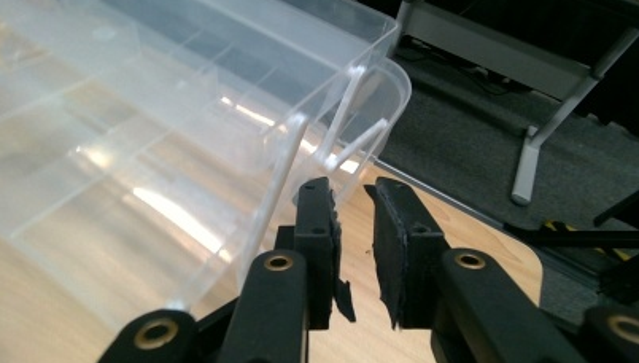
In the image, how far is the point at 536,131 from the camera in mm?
1518

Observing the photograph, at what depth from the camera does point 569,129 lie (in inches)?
66.75

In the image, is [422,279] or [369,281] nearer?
[422,279]

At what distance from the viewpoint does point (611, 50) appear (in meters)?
1.186

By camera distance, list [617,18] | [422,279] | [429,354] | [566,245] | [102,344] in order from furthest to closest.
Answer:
[566,245], [617,18], [429,354], [102,344], [422,279]

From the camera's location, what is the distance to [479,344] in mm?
52

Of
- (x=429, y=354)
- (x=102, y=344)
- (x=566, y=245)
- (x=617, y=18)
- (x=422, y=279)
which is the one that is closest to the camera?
(x=422, y=279)

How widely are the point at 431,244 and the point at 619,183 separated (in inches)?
76.22

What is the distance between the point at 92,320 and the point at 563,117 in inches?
65.57

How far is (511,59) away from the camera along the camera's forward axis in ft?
4.533

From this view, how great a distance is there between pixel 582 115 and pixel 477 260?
220.2 cm

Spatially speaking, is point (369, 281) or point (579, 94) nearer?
point (369, 281)

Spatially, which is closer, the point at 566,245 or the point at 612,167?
the point at 566,245

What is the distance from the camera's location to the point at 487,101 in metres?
1.732

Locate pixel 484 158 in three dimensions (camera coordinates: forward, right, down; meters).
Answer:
(1.468, 0.705, -0.099)

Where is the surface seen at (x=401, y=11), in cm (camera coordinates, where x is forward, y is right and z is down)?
(143.6, 34.3, -70.9)

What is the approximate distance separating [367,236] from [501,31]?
1483mm

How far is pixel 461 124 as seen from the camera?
158.2cm

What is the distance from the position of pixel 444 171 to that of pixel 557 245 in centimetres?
46.1

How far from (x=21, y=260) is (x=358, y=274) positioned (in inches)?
11.24

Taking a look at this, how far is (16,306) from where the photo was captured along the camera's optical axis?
264mm

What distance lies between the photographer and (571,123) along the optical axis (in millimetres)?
1728

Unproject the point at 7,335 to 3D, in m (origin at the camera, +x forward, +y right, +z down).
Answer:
(0.252, -0.225, 0.111)
